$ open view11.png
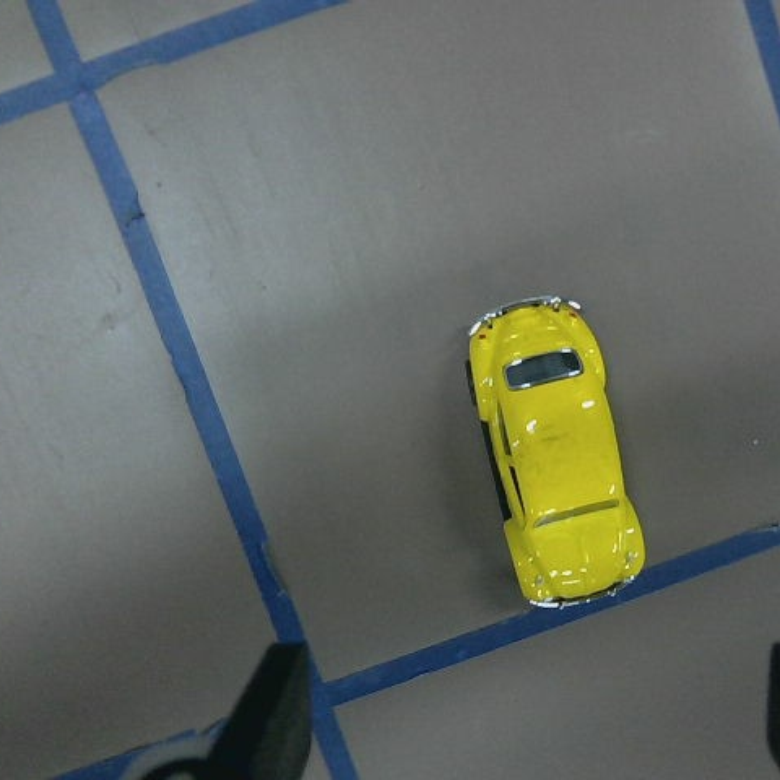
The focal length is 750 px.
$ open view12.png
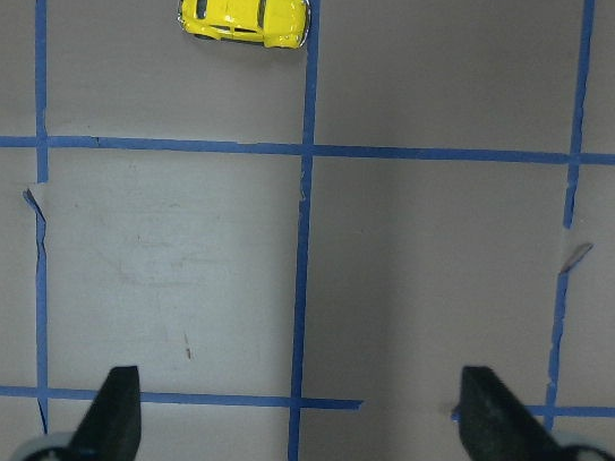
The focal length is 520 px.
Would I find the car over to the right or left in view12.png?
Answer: left
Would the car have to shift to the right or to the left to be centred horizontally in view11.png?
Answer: left
